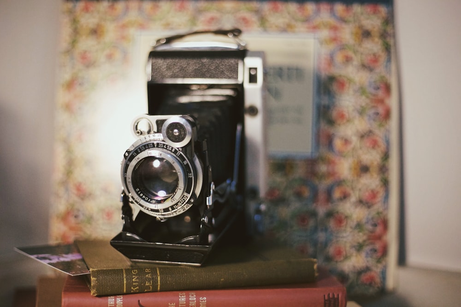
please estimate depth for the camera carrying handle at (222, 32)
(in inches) The depth is 21.6 in.
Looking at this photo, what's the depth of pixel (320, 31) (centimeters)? 60.1 cm.
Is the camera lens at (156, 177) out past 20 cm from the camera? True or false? True.
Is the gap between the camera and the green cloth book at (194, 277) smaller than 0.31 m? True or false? False.
